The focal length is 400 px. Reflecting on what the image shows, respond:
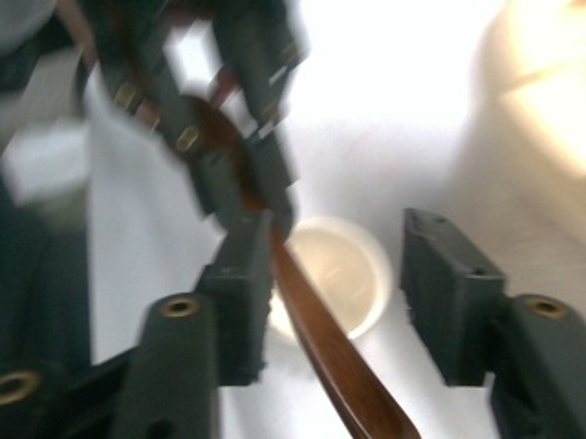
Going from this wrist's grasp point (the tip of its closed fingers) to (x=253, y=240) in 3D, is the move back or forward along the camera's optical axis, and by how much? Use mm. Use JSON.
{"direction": "back", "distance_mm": 26}

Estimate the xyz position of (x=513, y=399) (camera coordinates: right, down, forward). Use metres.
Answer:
(0.037, 0.030, 0.065)

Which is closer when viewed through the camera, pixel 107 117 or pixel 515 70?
pixel 515 70

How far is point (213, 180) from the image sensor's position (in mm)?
135

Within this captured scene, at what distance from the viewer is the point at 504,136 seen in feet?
0.459

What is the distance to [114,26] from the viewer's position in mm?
118

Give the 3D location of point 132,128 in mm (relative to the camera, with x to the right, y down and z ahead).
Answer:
(-132, -75, 329)

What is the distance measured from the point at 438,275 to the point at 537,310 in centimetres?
1.8

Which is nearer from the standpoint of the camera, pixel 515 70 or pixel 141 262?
pixel 515 70

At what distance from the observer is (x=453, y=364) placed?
0.075 meters

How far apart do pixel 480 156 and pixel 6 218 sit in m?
0.419

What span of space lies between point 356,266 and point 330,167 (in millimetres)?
127

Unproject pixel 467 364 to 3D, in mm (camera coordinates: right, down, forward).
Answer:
(33, 28, 75)

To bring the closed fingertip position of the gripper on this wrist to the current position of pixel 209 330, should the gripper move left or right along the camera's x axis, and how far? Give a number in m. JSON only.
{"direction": "left", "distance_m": 0.025}

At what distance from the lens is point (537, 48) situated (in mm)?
140

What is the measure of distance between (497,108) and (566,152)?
0.032 meters

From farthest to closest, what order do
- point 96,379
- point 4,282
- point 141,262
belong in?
point 4,282, point 141,262, point 96,379

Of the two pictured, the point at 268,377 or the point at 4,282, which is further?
the point at 4,282

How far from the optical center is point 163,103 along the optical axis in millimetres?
127

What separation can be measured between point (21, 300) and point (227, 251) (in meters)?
0.330

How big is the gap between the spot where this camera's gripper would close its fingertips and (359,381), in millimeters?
40

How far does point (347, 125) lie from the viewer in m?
0.333

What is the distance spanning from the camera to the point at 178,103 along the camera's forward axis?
0.129 meters

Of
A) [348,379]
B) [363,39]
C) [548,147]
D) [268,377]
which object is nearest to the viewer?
[348,379]

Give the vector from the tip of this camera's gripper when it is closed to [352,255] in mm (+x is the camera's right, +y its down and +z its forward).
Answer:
(19, 12, 88)

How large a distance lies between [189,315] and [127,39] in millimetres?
95

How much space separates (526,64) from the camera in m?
0.137
